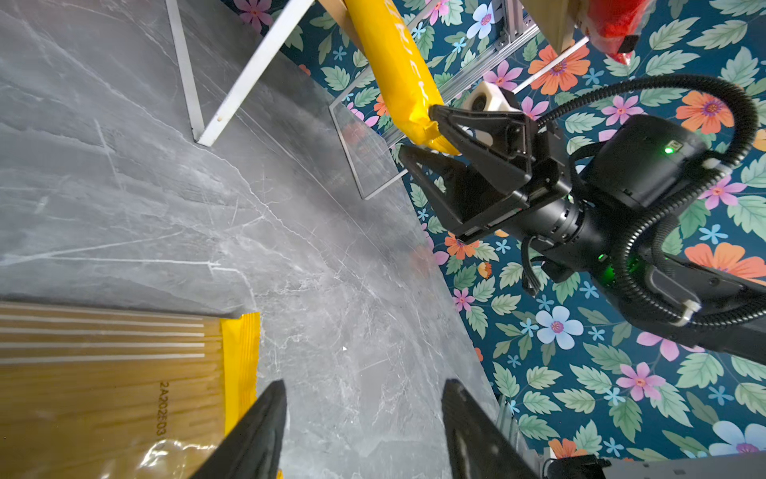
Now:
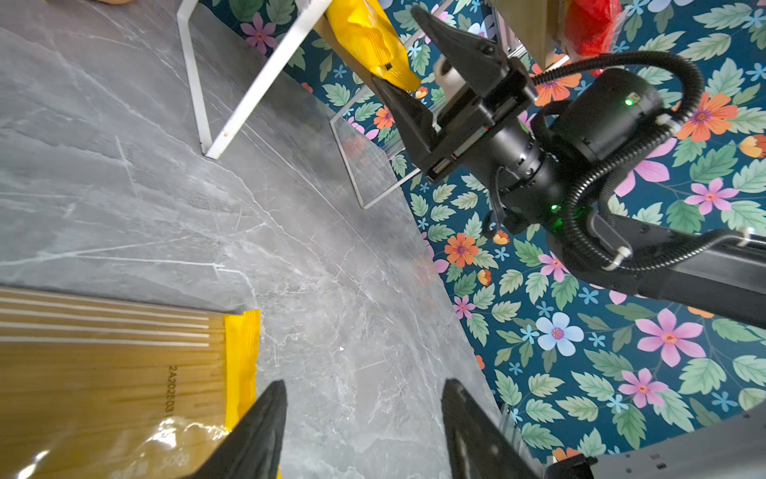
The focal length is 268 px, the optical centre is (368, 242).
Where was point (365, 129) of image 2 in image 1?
[365, 116]
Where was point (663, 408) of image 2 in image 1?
[659, 401]
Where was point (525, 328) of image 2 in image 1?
[525, 321]
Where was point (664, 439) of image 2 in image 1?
[659, 431]
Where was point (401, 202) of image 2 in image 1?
[401, 193]
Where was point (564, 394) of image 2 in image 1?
[562, 387]
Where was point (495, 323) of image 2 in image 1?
[494, 316]
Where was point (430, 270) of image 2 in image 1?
[430, 263]
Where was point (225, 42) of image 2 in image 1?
[217, 17]
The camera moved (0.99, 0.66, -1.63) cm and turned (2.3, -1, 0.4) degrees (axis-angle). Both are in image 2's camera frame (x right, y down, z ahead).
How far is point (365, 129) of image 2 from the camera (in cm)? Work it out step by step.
Match in image 1: (365, 116)
Lens distortion: small, but non-square pixels can throw off triangulation
Estimated depth ≈ 76.8 cm
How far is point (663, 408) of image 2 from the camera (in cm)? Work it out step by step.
Match in image 1: (659, 401)
Lens distortion: small, but non-square pixels can throw off triangulation
Estimated depth ≈ 50.3 cm
